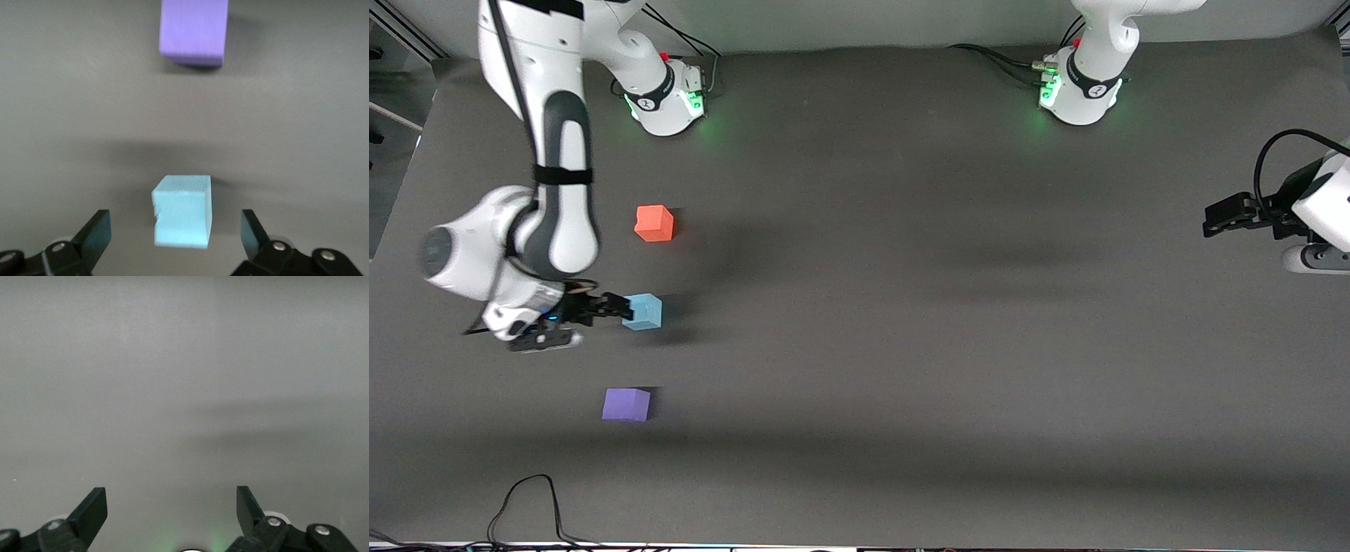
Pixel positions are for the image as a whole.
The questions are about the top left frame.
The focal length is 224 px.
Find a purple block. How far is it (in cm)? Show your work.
Pixel: (193, 31)
Edge pixels: (159, 29), (225, 34)
Apparent size = sqrt((225 - 159)^2 + (34 - 29)^2) = 66 px
Real size ≈ 6.1 cm
Distance = focal length * real size / apparent size = 224 * 6.1 / 66 = 20.7 cm
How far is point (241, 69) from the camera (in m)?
0.26
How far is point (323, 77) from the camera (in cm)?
24.6
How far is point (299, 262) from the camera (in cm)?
9.9
